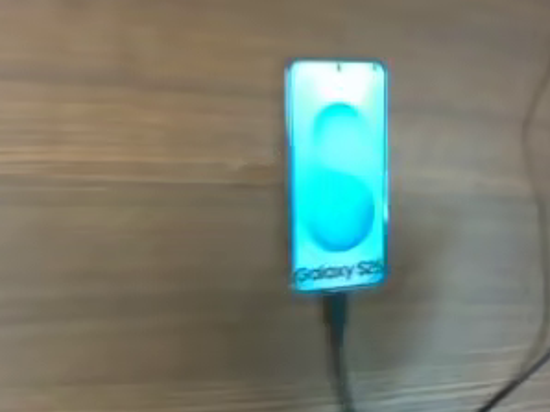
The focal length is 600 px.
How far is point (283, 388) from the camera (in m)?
0.392
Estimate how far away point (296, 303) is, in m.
0.387
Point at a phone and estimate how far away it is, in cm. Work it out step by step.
Pixel: (338, 91)
Edges: (336, 61), (336, 290)
Apparent size = 290 - 61 = 229 px
True size ~ 14.4 cm
Depth = focal length * true size / apparent size = 600 * 14.4 / 229 = 37.7 cm
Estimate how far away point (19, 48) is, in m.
0.311
